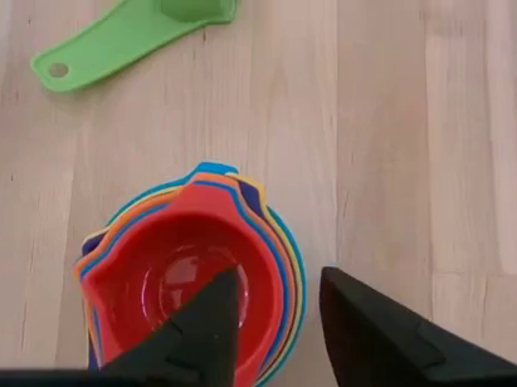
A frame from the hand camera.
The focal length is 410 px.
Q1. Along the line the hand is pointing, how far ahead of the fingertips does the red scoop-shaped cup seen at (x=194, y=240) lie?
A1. 3.9 cm more.

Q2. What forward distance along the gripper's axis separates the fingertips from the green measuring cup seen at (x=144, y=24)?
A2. That'd be 15.5 cm.

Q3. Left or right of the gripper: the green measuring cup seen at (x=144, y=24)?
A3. Should be left.

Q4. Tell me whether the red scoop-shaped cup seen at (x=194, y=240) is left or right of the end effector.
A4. My answer: left.

